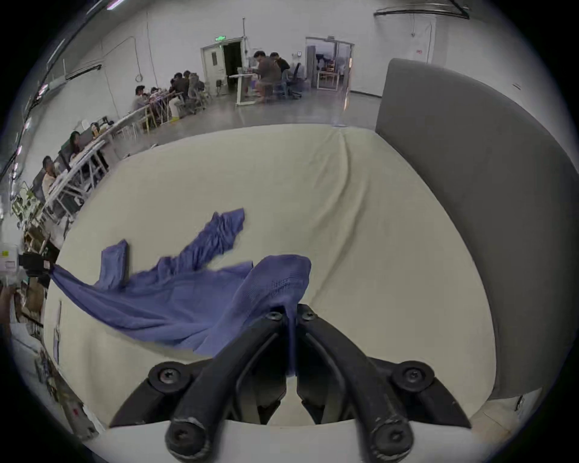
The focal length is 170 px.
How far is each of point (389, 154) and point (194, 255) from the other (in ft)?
2.916

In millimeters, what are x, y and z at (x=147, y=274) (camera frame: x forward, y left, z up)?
(318, 349, -105)

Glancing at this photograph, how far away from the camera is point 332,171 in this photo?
570mm

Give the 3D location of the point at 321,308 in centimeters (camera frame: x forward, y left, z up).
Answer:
(30.8, -6.3, -14.8)

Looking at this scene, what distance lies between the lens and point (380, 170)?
0.590 metres

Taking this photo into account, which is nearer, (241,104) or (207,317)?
(207,317)

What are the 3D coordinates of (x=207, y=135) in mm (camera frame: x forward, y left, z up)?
(843, 492, 577)

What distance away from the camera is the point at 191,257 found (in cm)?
36.2

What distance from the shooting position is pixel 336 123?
2398mm

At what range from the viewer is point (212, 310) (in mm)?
238

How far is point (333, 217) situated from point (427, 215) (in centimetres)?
34.2

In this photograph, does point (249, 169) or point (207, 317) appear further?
point (249, 169)

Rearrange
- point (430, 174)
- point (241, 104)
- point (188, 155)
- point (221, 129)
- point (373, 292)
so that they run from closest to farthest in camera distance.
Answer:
1. point (373, 292)
2. point (430, 174)
3. point (188, 155)
4. point (221, 129)
5. point (241, 104)

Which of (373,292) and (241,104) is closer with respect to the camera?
(373,292)

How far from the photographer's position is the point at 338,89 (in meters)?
4.755

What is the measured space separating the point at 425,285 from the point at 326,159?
0.548 metres

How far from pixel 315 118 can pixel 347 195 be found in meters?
2.731

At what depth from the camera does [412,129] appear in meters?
0.567

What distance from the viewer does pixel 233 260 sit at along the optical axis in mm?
371

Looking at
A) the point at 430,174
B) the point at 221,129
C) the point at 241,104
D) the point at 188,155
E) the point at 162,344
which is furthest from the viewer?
the point at 241,104

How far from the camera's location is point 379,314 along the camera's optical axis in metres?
0.293

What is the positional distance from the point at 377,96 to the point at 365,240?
769.1cm
